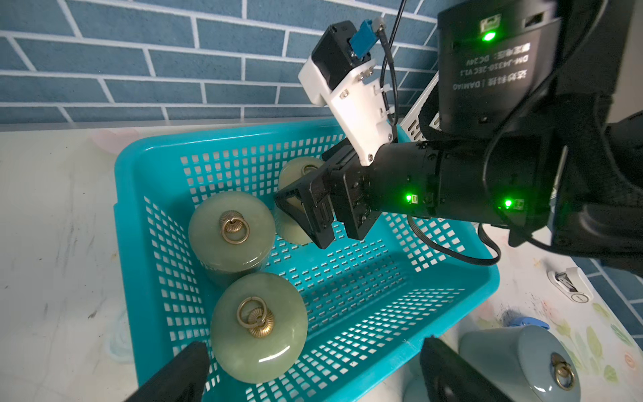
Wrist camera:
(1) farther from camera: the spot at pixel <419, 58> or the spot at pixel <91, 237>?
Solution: Probably the spot at pixel <419, 58>.
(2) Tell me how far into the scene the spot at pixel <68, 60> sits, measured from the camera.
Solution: I'd say 10.9 inches.
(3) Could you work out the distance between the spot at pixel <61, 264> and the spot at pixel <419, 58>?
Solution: That's roughly 24.8 inches.
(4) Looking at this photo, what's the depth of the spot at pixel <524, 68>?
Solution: 3.8 inches.
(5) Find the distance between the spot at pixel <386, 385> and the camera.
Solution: I'd estimate 10.9 inches.
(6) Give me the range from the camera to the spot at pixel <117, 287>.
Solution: It's 9.8 inches away.
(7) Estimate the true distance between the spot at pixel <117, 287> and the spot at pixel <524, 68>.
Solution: They're about 14.5 inches apart.
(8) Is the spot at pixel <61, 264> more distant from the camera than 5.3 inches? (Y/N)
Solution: Y
